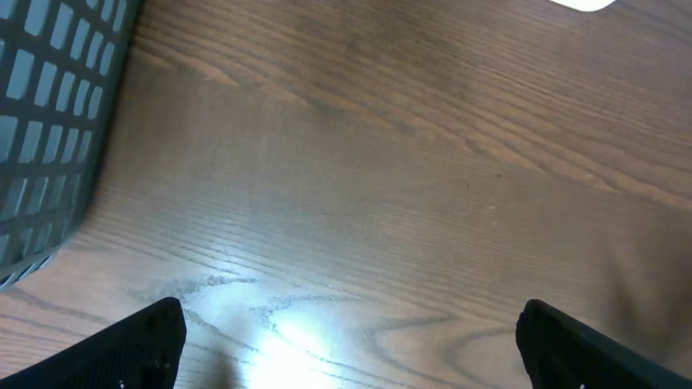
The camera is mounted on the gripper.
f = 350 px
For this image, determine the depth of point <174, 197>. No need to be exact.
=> 34 cm.
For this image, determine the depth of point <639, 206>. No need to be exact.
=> 42 cm.
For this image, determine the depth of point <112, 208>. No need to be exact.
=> 33 cm.
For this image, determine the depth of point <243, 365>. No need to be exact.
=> 36 cm.
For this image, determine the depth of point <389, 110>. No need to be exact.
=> 37 cm.
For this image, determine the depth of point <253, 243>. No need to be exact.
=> 36 cm.
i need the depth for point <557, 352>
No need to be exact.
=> 8 cm.
